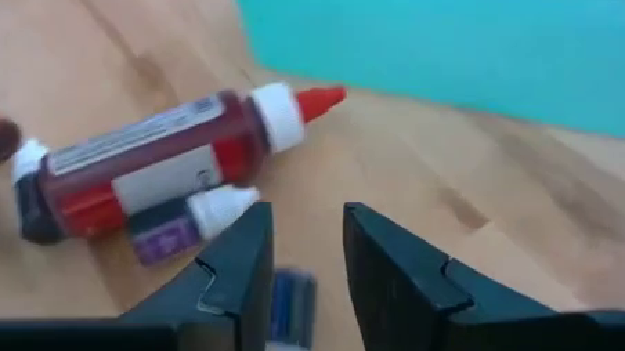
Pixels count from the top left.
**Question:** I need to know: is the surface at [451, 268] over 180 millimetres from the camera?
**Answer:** no

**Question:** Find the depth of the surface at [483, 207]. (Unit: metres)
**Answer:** 0.183 metres

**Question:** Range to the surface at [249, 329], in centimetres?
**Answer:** 6.3 centimetres

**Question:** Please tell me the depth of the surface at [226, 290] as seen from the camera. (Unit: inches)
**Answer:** 2.5 inches

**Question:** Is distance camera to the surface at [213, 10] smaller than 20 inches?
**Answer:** yes

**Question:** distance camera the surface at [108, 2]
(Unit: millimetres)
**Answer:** 261 millimetres

